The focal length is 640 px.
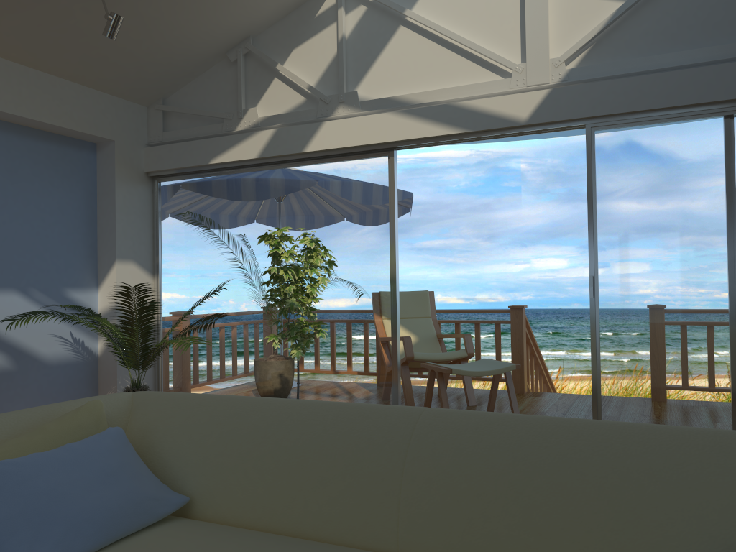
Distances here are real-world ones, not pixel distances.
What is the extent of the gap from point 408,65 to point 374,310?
1.71 metres

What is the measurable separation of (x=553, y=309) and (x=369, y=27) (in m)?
6.90

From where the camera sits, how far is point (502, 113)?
3.99 metres

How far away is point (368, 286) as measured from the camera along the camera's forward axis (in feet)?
14.8

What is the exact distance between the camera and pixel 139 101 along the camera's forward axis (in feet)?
17.1

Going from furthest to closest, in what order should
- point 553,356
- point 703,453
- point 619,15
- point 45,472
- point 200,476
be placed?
point 553,356
point 619,15
point 200,476
point 45,472
point 703,453

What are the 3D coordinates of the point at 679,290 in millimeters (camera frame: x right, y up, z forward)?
(1770, -80, 3621)

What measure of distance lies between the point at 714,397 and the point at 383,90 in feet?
9.29

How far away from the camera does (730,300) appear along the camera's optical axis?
351cm

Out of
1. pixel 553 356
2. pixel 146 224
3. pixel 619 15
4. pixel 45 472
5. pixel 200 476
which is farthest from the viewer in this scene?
pixel 553 356

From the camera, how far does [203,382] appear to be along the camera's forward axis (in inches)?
202

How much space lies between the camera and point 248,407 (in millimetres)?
2030

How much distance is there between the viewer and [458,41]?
416 cm

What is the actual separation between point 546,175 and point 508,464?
936 centimetres

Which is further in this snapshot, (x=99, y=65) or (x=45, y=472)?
(x=99, y=65)

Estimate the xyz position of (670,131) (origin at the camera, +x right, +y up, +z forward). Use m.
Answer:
(1.73, 0.83, 3.65)

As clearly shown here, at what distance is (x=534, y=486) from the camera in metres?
1.53

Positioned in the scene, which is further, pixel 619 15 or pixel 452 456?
pixel 619 15

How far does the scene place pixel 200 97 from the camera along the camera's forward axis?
16.9ft

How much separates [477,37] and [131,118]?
282 centimetres

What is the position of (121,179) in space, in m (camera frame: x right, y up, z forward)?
(-1.95, 0.77, 5.05)

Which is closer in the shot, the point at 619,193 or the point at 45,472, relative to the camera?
the point at 45,472

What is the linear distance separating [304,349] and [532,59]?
2.29 m
